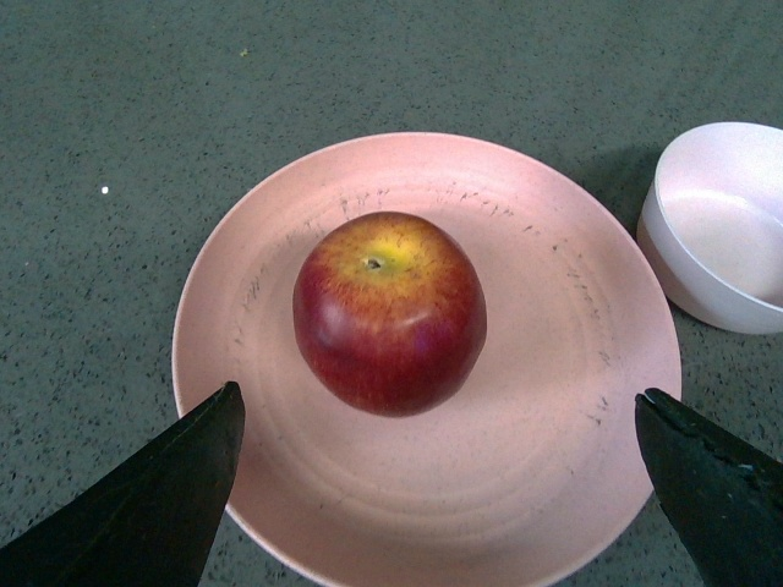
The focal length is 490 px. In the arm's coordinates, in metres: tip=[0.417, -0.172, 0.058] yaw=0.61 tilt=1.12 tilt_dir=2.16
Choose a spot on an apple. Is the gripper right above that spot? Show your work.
Apple: at (388, 311)
Going straight down, the gripper lands at: (389, 515)
Error right in the image ≈ -0.007 m
Error up in the image ≈ 0.051 m
Image right, in the arm's axes = (cos(yaw), sin(yaw)) = (cos(0.61), sin(0.61)) = (0.820, 0.573)
Image up, in the arm's axes = (-sin(yaw), cos(yaw)) = (-0.573, 0.820)
Move = error right × image right + error up × image up = -0.007 × (0.820, 0.573) + 0.051 × (-0.573, 0.820) = (-0.035, 0.038) m
Target = tip + move = (0.417, -0.172) + (-0.035, 0.038) = (0.382, -0.134) m
Length of the move = √((-0.035)² + 0.038²) = 0.052 m
Lined up (within 0.02 m)? 0.052 ≥ 0.02, so no
